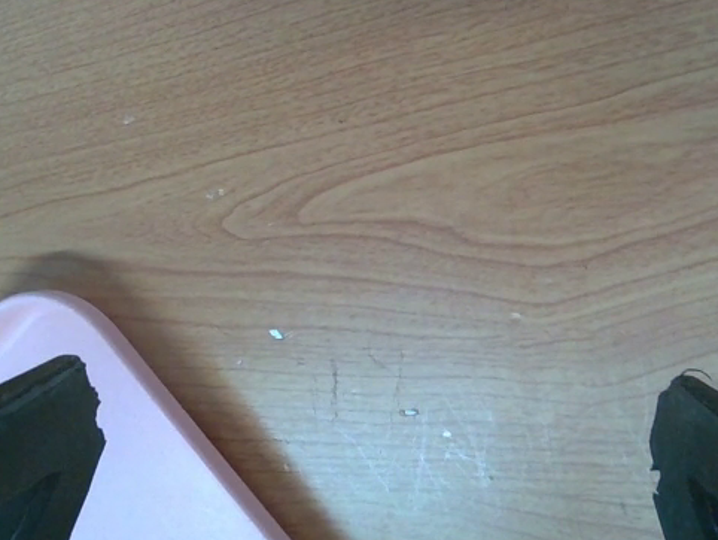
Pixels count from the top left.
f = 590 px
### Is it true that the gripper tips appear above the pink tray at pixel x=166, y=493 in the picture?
Yes.

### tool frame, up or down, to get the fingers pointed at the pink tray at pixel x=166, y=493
You'd move down.

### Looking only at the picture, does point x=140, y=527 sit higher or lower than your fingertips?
Point x=140, y=527 is lower in the picture.

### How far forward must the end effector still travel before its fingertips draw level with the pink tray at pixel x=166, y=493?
2.6 in from the fingertips.

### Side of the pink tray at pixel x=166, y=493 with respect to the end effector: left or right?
The answer is left.

